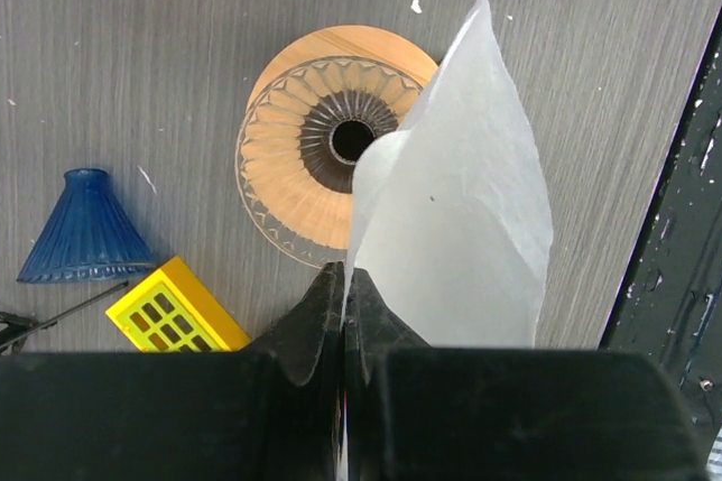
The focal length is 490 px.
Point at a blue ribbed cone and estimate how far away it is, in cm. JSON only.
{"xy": [91, 248], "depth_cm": 34.7}
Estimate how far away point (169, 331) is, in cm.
37.9
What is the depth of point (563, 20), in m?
0.320
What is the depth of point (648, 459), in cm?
3.0
